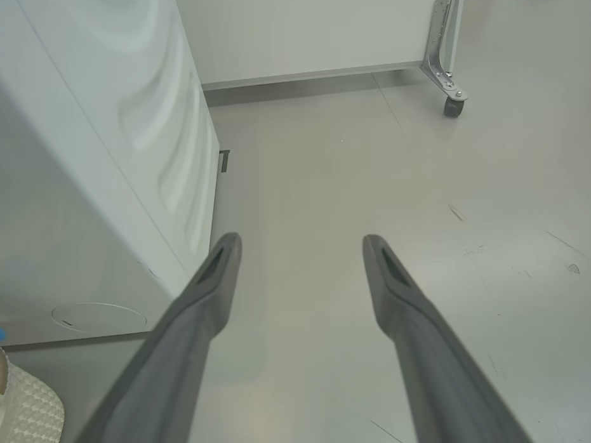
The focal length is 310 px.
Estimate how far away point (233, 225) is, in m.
0.622
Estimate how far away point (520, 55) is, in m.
1.014
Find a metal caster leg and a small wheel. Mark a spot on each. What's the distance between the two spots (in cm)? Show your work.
Metal caster leg: pixel (440, 77), depth ≈ 81.8 cm
Small wheel: pixel (454, 105), depth ≈ 76.6 cm
Difference across the image ≈ 10.0 cm
Depth difference = 81.8 − 76.6 = 5.2 cm
Total distance = √(difference across the image² + depth difference²) = √(10.0² + 5.2²) = 11.3 cm
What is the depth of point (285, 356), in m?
0.445
